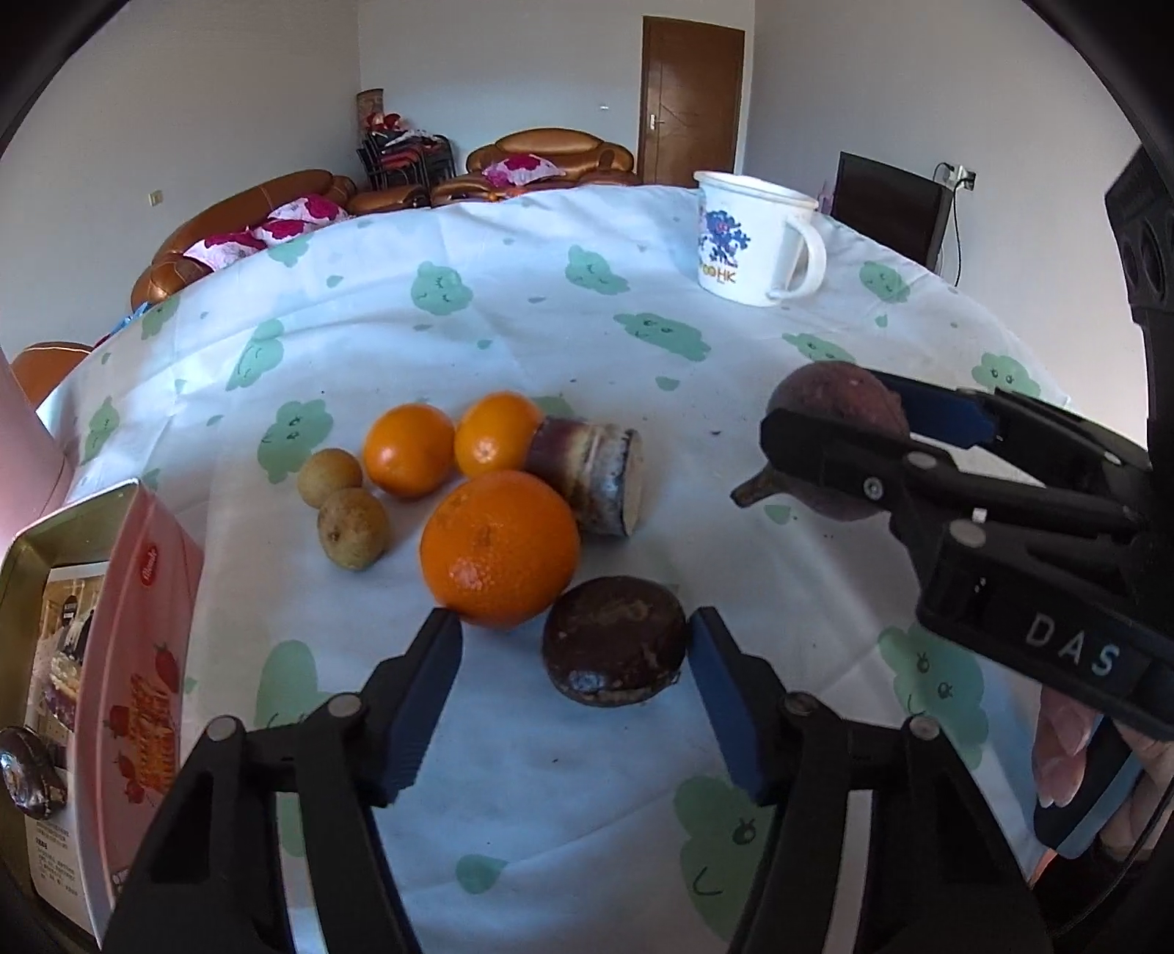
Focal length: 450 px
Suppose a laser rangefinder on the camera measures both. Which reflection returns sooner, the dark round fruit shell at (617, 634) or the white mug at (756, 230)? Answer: the dark round fruit shell
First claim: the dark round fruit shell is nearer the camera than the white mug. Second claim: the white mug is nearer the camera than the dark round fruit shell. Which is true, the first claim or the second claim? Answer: the first claim
